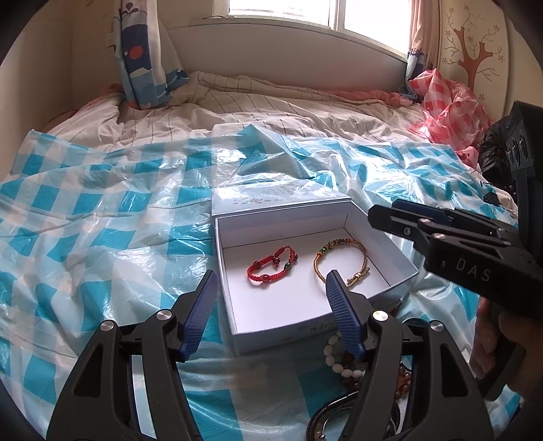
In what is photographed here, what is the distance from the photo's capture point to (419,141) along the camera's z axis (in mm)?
620

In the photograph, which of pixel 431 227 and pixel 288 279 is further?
pixel 288 279

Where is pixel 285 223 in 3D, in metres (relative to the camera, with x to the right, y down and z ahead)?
(0.020, 0.003, 0.257)

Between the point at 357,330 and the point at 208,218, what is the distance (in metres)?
0.25

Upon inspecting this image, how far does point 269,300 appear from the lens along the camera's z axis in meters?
0.20

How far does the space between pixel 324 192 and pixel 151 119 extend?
0.64 m

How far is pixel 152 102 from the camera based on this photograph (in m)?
0.60

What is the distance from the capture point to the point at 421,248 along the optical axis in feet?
0.32

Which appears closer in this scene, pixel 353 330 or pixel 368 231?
pixel 353 330

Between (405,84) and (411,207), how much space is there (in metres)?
1.35

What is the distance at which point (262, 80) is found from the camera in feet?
2.62

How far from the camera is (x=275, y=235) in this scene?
0.857 ft

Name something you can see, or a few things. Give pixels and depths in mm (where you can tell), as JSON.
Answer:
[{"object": "shallow white box", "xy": [400, 268], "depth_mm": 187}, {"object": "red cord bracelet", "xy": [272, 268]}, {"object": "blue-checked plastic sheet", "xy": [102, 217], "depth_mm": 262}, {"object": "gold braided bracelet", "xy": [339, 263]}]

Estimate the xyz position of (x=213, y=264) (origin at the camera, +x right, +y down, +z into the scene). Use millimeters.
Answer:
(-63, 49, 227)

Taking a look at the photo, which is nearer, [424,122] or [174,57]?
[174,57]

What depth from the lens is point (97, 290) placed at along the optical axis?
14.8 cm

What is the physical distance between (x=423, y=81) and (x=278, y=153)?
3.653 ft

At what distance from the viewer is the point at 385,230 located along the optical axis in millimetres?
135
